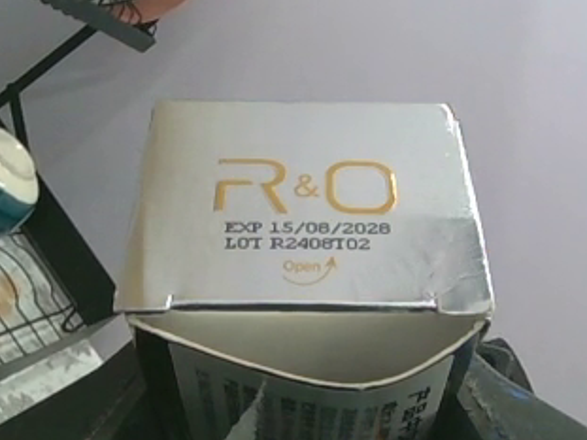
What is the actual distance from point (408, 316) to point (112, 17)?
57.5 centimetres

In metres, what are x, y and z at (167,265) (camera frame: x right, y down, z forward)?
(-0.016, 0.006, 0.094)

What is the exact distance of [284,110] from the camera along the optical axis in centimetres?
11.1

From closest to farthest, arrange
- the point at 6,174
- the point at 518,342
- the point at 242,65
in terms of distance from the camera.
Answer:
the point at 6,174, the point at 518,342, the point at 242,65

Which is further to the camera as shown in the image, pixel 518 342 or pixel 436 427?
pixel 518 342

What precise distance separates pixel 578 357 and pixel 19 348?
534 mm

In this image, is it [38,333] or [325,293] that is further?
[38,333]

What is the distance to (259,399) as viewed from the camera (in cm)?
9.7

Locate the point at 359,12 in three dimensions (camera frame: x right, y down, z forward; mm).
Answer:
(68, -213, 767)

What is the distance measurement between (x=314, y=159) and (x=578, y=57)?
2.296 ft

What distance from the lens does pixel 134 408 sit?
0.094m

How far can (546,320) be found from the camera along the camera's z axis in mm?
734

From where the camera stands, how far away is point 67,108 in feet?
2.680

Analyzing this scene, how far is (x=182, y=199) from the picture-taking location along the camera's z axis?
0.100 metres

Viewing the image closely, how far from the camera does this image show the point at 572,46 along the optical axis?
2.392ft

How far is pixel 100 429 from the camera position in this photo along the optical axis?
0.283 feet

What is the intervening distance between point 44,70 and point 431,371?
0.726 meters

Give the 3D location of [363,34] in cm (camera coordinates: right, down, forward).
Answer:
(7.2, -19.0, 76.7)

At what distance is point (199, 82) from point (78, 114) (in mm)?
139

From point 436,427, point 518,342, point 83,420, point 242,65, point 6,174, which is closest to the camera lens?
point 83,420

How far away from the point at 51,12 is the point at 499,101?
0.466 metres

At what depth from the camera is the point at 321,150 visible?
10.6 cm

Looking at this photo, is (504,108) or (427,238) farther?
(504,108)
